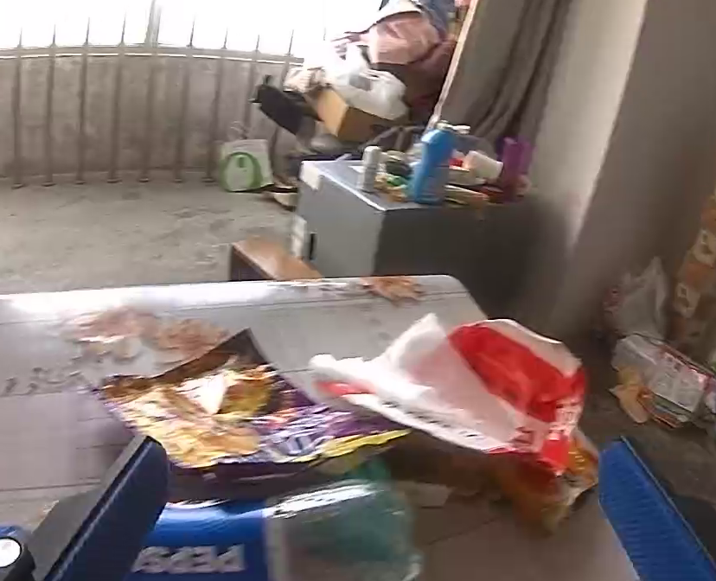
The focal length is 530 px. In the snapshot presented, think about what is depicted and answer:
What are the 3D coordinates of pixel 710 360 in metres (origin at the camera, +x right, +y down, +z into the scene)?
(1.268, 0.251, 1.603)

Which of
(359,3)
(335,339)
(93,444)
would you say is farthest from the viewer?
(359,3)

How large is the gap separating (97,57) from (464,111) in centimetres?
153.2

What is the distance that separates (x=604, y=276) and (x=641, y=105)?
564mm

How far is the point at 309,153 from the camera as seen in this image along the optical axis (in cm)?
187.4

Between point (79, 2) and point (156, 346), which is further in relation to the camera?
point (79, 2)

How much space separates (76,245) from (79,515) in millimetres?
1787

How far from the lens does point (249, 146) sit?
230.6 cm

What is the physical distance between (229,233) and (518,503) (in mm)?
1688

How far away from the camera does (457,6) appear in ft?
5.905

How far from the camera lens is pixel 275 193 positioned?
226.4 cm

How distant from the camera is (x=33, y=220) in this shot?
1.709 metres

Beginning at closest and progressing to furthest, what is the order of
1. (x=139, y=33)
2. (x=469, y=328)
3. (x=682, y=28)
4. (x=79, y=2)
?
(x=469, y=328) < (x=682, y=28) < (x=79, y=2) < (x=139, y=33)

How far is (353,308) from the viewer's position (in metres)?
0.583

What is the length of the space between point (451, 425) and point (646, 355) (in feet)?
4.273

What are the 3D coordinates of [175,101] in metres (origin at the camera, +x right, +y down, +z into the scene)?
(-0.813, -0.835, 2.153)

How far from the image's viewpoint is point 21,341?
0.421 metres

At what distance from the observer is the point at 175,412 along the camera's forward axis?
0.343 m

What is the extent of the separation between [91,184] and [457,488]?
2.220 meters

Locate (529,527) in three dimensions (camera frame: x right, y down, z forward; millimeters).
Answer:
(126, 176, 352)

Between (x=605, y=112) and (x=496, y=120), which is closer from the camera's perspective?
(x=605, y=112)

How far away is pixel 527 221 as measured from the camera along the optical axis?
146.5 centimetres

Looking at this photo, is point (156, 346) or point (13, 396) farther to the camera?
point (156, 346)
